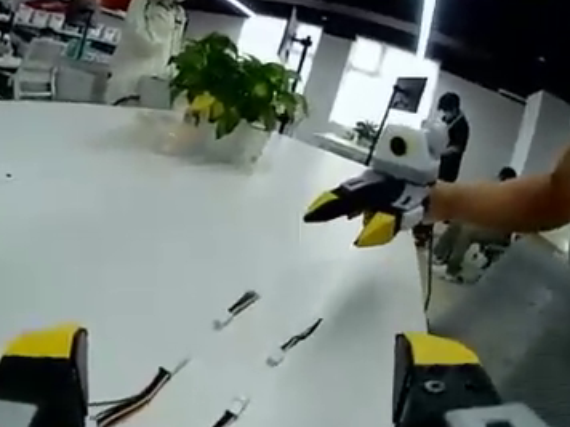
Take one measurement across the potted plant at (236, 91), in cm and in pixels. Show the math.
True size ≈ 27.7 cm
Edge pixels: (189, 122), (279, 64)
Apparent size = √((279 − 189)² + (122 − 64)²) = 107 px
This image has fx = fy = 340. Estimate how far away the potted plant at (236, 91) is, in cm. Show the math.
Distance from the camera = focal length × true size / apparent size = 340 × 27.7 / 107 = 88.0 cm
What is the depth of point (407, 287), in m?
0.47
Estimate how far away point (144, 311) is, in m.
0.27
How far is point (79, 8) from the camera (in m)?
3.64
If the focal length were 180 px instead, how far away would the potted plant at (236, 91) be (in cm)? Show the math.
Distance from the camera = focal length × true size / apparent size = 180 × 27.7 / 107 = 46.6 cm
